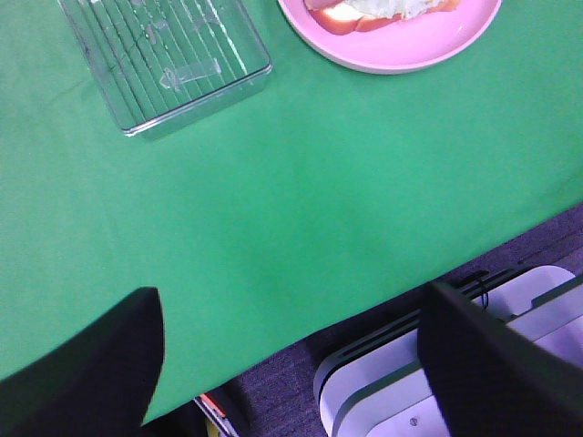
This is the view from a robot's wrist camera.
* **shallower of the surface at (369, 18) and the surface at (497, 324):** the surface at (497, 324)
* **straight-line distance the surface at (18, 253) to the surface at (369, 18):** 361 millimeters
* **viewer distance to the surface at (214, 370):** 369 millimeters
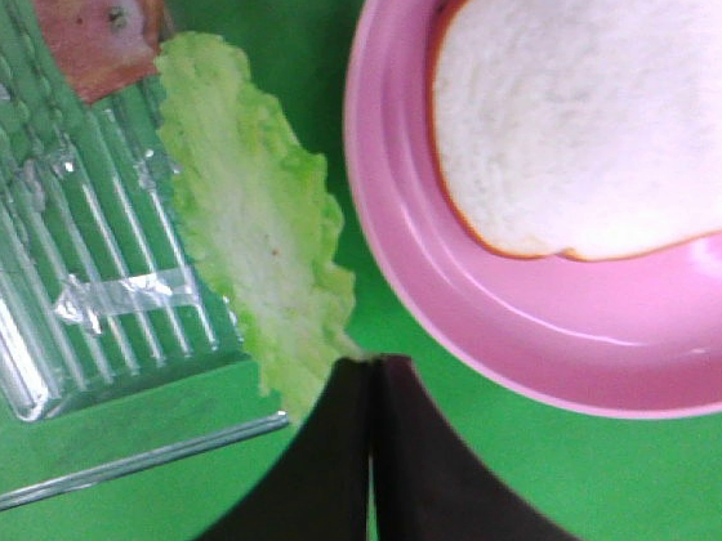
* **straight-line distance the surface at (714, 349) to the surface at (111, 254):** 225 millimeters
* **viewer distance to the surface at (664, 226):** 207 millimeters
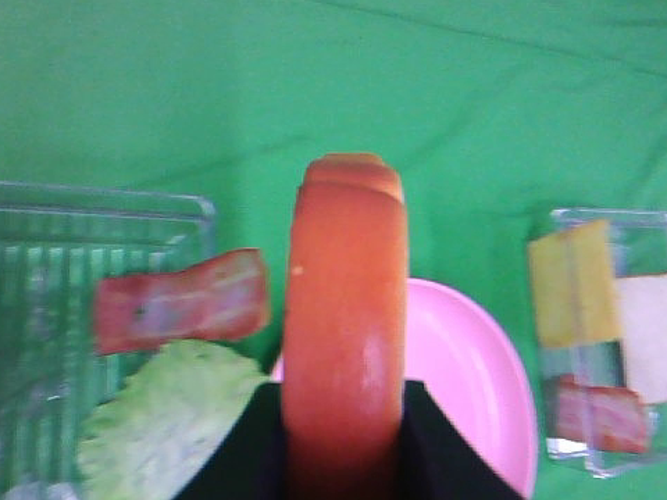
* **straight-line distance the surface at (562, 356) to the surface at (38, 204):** 382 millimeters
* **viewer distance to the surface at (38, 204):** 378 millimeters
